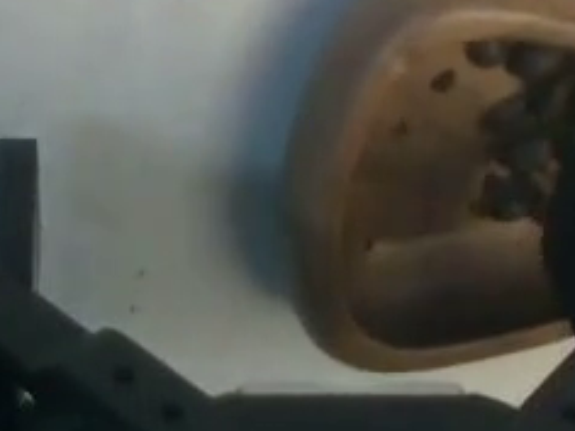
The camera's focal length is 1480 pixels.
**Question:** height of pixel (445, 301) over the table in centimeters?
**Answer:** Its height is 1.7 centimetres.

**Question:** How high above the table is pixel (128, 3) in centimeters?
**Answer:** It's 0.0 centimetres up.

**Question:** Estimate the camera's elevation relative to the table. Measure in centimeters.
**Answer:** The camera is at 23.4 centimetres.

